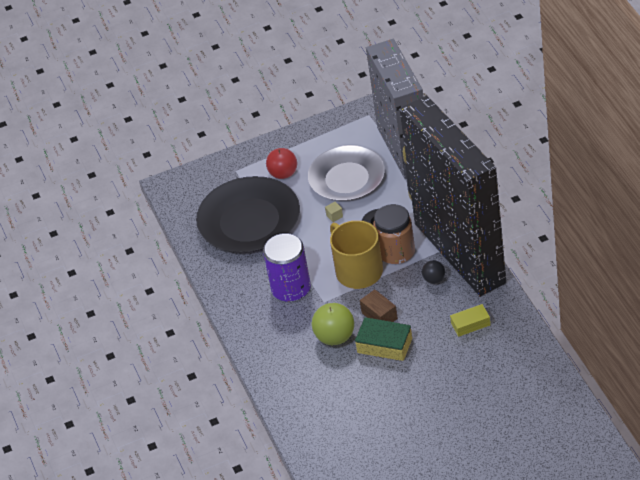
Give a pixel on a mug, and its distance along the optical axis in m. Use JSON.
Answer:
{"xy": [356, 254], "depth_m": 3.891}

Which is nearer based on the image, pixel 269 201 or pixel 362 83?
pixel 269 201

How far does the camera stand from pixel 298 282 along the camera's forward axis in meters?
3.92

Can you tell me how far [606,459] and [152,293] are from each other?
6.284 feet

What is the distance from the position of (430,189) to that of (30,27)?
2453 millimetres

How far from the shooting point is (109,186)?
558.0cm

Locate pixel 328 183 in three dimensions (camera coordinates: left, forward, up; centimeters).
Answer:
(-1.6, 414.6, 10.8)

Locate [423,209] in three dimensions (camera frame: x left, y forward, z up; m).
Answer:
(-0.189, 3.965, 0.056)

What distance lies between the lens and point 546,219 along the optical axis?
5311mm

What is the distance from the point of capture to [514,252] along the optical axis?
5.25m

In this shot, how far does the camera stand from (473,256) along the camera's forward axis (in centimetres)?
383.6

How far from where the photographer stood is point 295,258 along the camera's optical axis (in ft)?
12.72

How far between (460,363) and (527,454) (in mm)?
235

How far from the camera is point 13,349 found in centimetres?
523.1

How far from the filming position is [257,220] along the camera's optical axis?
13.454 ft

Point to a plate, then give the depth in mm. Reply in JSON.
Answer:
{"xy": [346, 172], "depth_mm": 4160}

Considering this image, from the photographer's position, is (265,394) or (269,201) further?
(269,201)

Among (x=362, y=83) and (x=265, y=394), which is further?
(x=362, y=83)

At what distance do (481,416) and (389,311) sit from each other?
274 millimetres
